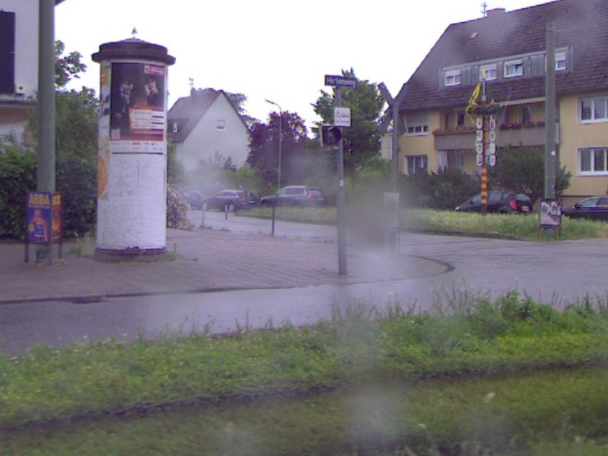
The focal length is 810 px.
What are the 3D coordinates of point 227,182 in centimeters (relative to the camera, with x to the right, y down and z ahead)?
(-589, -332, 6143)

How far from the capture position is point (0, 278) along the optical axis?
1198 cm

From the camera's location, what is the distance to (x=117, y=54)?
49.4 feet

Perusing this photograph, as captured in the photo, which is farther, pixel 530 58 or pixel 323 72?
pixel 530 58

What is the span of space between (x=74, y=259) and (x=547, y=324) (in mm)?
9161

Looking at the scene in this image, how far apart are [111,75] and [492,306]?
977 cm

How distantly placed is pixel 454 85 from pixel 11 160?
39452 millimetres

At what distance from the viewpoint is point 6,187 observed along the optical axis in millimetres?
18132

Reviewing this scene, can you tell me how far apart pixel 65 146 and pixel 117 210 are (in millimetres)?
4802

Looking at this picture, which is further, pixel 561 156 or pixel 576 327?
pixel 561 156

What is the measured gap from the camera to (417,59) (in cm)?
5952

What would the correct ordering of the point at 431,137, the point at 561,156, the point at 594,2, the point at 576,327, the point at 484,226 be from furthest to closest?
the point at 431,137 → the point at 594,2 → the point at 561,156 → the point at 484,226 → the point at 576,327

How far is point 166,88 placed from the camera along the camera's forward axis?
52.0 ft

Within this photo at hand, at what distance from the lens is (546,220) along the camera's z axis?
26.2 metres

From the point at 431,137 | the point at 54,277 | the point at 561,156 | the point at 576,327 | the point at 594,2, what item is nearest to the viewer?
the point at 576,327

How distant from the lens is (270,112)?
187 feet

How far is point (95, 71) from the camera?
1529 centimetres

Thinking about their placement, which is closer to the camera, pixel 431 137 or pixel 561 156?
pixel 561 156

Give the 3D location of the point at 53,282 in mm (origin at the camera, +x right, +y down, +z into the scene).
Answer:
(-3692, 773, 11695)

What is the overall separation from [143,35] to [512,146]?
3084 centimetres

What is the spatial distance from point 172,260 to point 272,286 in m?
3.18

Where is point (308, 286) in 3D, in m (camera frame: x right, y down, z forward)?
(0.05, 0.82, 12.18)

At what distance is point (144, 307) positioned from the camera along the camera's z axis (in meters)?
15.4
